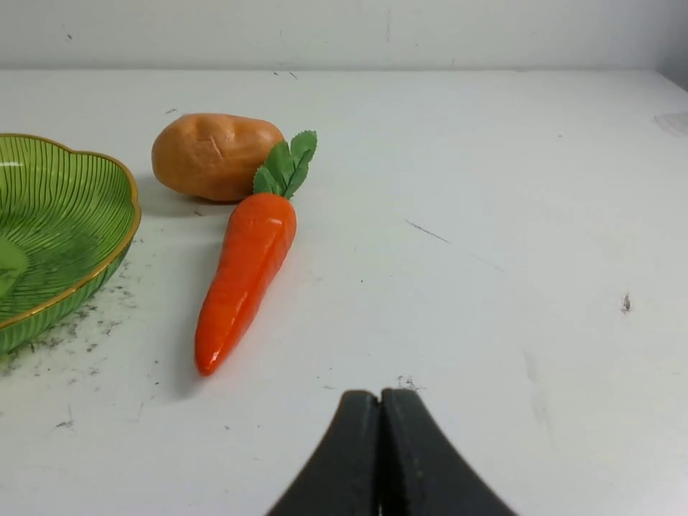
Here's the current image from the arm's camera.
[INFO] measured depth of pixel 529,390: 12.7 inches
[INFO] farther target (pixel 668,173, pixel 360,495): pixel 668,173
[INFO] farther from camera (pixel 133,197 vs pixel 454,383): pixel 133,197
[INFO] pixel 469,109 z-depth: 25.5 inches
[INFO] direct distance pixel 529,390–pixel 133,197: 9.9 inches
